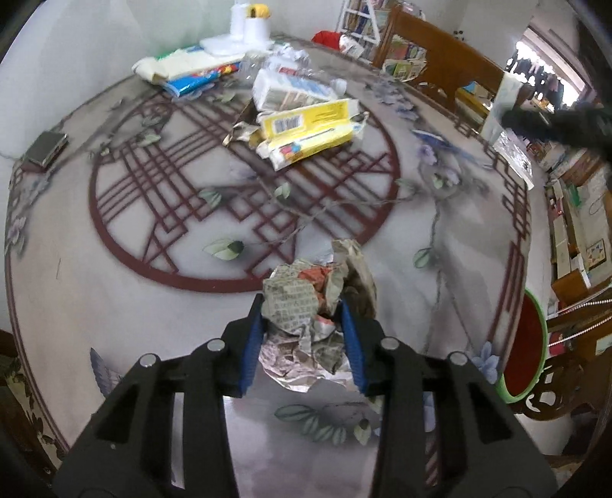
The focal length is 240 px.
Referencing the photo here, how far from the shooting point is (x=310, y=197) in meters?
0.23

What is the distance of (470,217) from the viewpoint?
0.859 feet

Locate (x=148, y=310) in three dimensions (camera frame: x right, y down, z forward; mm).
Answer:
(-128, 57, 157)

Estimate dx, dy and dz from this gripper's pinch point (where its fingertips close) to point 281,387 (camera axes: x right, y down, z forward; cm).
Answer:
(-1.6, 7.3, 1.8)

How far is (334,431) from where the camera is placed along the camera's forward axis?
0.14 metres

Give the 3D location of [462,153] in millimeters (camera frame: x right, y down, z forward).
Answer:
(290, -159, 340)

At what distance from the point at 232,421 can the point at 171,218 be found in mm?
184

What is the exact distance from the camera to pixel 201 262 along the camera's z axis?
0.606 feet

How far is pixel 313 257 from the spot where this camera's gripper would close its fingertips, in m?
0.07

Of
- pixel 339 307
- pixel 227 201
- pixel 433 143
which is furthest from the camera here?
pixel 433 143

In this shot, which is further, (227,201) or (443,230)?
(443,230)

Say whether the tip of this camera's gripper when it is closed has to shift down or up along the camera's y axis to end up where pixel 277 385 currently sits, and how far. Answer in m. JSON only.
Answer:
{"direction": "down", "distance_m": 0.071}

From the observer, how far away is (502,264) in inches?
9.25

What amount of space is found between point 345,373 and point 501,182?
467 millimetres

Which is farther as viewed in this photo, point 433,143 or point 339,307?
point 433,143

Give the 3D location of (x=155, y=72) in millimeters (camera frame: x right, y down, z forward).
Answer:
(-251, -282, 261)

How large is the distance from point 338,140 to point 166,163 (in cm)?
20.0

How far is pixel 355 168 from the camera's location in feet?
0.86

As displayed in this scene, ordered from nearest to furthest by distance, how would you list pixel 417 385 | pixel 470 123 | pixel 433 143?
pixel 417 385
pixel 433 143
pixel 470 123

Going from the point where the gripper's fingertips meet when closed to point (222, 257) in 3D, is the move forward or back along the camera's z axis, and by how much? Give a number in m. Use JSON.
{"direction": "forward", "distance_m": 0.059}

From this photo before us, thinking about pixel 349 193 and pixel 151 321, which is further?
pixel 349 193

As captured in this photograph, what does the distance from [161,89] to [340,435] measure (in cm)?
55.2

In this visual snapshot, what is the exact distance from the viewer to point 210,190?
8.64 inches

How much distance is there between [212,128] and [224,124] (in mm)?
17

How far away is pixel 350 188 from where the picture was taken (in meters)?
0.25

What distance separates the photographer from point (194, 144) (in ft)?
0.81

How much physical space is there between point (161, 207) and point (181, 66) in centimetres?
33.0
